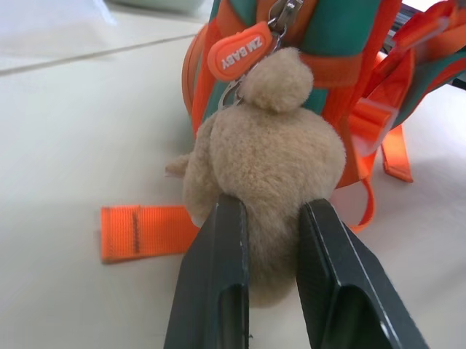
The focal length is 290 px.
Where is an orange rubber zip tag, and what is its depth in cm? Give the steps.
Pixel: (237, 52)
Edge pixels: (210, 68), (272, 37)
Size in pixels = sqrt((272 - 210)**2 + (68 - 37)**2) = 69 px
Real size ~ 2.3 cm
Distance = focal length * real size / size in pixels = 290 * 2.3 / 69 = 9.7 cm
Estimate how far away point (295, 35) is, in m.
0.099
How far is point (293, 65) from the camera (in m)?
0.083
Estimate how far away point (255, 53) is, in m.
0.090
